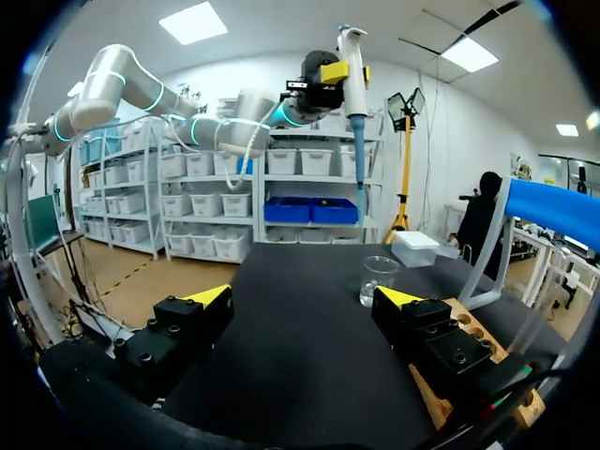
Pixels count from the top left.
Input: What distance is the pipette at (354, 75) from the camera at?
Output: ~0.18 metres.
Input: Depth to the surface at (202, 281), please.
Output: ~1.62 metres.
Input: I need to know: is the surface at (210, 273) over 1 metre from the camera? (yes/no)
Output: Yes.
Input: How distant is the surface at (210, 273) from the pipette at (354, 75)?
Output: ~2.03 metres.
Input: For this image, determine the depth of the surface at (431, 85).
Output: ~1.91 metres.
